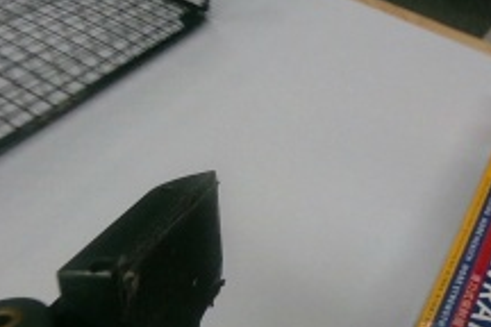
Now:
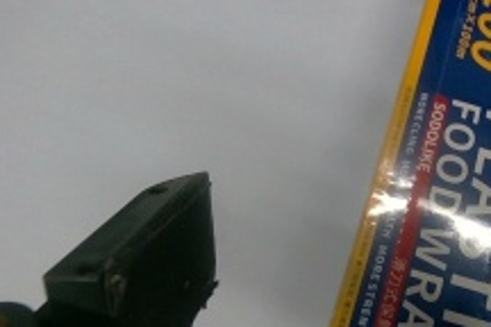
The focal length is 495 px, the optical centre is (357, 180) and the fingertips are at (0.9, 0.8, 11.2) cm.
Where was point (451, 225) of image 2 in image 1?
out of view
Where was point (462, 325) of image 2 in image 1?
out of view
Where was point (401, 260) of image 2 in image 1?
[477, 275]
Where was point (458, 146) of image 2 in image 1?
out of view
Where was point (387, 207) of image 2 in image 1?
[469, 243]
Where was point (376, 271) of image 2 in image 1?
[459, 279]
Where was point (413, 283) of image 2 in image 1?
[485, 291]
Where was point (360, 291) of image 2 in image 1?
[447, 289]
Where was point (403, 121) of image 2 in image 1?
[484, 195]
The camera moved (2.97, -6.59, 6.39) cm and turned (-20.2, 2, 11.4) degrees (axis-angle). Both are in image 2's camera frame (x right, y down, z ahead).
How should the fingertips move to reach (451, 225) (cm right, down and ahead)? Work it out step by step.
Same point in image 1: out of view, so can't triangulate
Estimated depth ≈ 14.6 cm
Right of the camera = (x - centre x) · depth / focal length = (451 - 357) · 14.6 / 495 = 2.8 cm
Down from the camera = (y - centre y) · depth / focal length = (225 - 180) · 14.6 / 495 = 1.3 cm
From the fingertips = (right, down, depth) - fingertips = (2.8, 1.3, 14.6) - (0.9, 0.8, 11.2) = (1.9, 0.5, 3.4) cm
Would closing now pinch that exact spot? no
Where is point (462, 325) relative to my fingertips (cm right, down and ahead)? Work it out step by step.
Same point in image 1: out of view, so can't triangulate
Estimated depth ≈ 13.6 cm
Right of the camera = (x - centre x) · depth / focal length = (462 - 357) · 13.6 / 495 = 2.9 cm
Down from the camera = (y - centre y) · depth / focal length = (325 - 180) · 13.6 / 495 = 4.0 cm
From the fingertips = (right, down, depth) - fingertips = (2.9, 4.0, 13.6) - (0.9, 0.8, 11.2) = (2.0, 3.2, 2.4) cm
Would closing now pinch that exact spot? no
